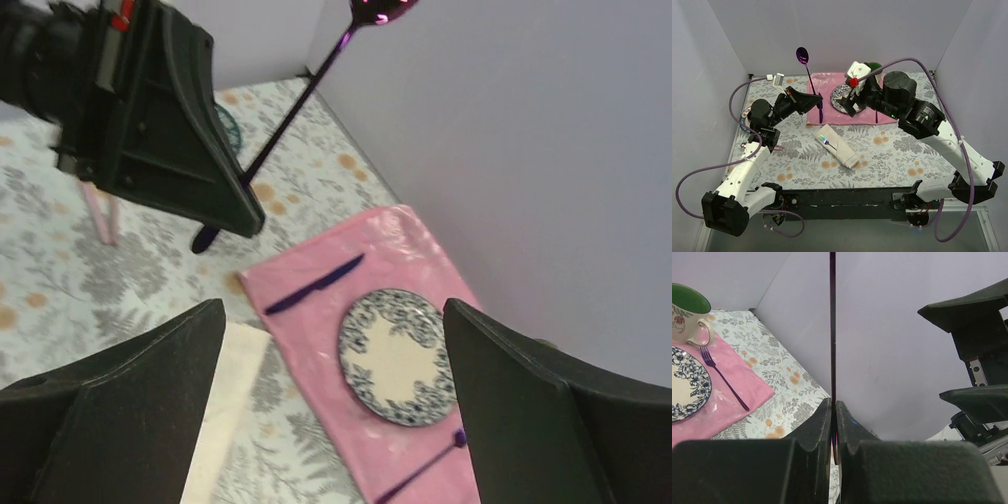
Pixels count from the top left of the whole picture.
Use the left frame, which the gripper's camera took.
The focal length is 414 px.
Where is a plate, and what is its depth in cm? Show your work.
Pixel: (397, 355)
Opposite edges: (381, 290), (406, 425)
Apparent size = sqrt((406 - 381)^2 + (425 - 290)^2) = 137 px
True size ≈ 20.9 cm
Distance = focal length * true size / apparent size = 414 * 20.9 / 137 = 63.2 cm
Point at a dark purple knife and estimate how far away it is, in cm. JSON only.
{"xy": [315, 285], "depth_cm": 65.6}
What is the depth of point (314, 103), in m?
0.880
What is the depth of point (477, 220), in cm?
72.4
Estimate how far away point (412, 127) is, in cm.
76.4
